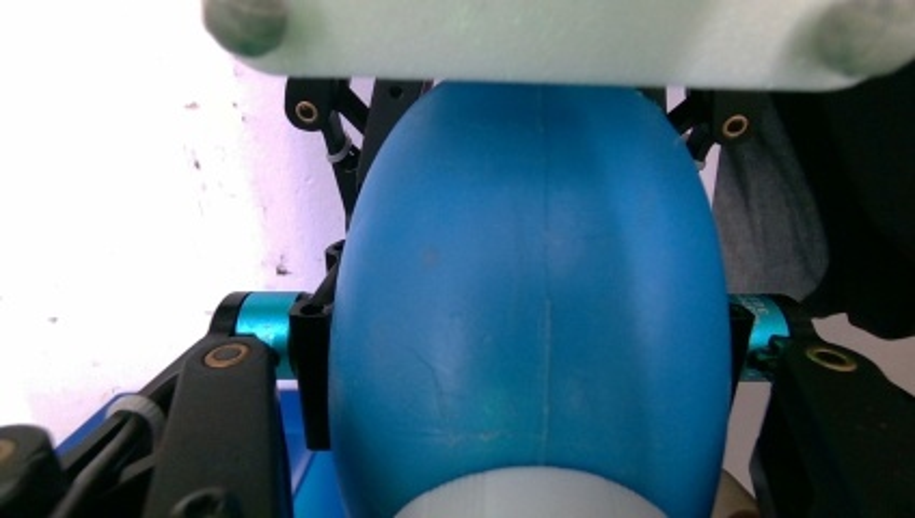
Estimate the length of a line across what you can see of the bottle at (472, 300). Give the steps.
Real size ≈ 5.8 cm
Opposite edges: (335, 300), (726, 300)
Size in the image = 726 - 335 = 391 px
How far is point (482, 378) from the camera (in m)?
0.062
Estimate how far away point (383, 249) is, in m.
0.068
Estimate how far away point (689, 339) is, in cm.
6.3
